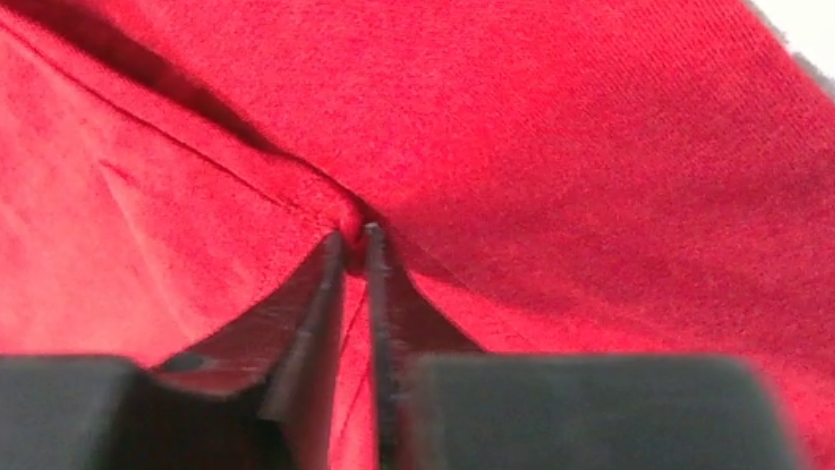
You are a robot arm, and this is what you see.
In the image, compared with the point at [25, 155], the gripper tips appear lower.
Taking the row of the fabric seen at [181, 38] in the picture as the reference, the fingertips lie below it.
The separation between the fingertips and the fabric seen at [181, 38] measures 2.4 inches.
